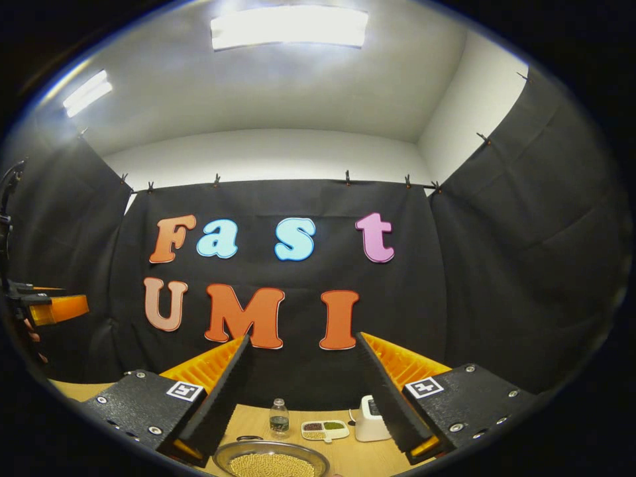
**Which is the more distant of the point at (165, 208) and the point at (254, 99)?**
the point at (254, 99)

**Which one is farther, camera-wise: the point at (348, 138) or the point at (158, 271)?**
the point at (348, 138)

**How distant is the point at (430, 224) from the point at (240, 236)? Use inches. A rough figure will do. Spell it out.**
thirty-three inches

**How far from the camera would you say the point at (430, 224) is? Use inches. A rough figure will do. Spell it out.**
thirty-four inches

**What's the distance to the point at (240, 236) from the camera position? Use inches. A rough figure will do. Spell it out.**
thirty-three inches

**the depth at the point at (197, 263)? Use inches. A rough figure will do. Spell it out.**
thirty-one inches

